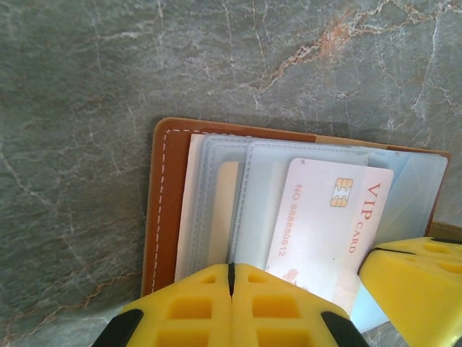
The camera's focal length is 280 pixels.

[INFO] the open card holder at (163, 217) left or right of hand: Left
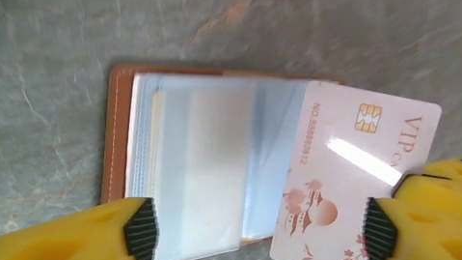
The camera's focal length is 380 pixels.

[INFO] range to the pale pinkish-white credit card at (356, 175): 158 mm
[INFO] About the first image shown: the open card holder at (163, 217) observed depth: 84 mm
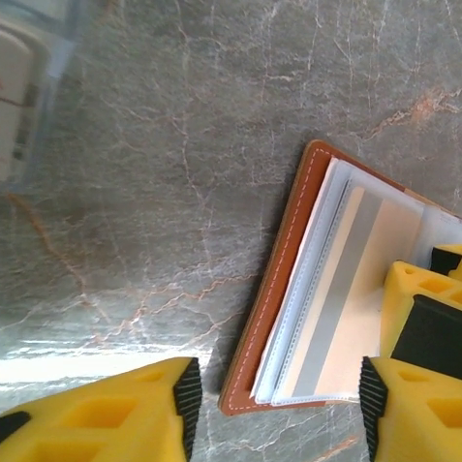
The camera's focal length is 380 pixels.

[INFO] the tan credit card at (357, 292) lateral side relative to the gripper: Right
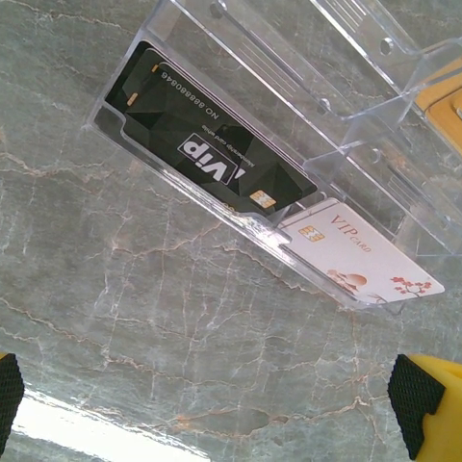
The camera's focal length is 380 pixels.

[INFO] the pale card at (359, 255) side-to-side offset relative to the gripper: Right 80 mm
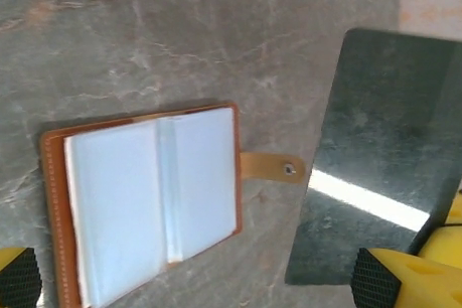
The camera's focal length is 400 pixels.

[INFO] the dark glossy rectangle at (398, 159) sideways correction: Right 62 mm
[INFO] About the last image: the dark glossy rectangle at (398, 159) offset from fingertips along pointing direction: 35 mm
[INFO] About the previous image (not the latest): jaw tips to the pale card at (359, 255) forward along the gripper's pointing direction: 103 mm
